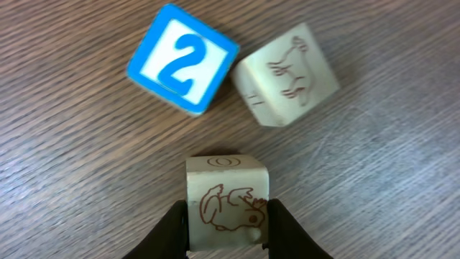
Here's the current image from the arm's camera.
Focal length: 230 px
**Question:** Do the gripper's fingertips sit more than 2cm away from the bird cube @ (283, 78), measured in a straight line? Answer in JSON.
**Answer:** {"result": true}

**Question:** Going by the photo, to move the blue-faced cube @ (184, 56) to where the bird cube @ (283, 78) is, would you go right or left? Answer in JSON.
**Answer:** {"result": "right"}

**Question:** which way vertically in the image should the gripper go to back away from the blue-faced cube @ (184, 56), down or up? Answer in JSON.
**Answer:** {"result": "down"}

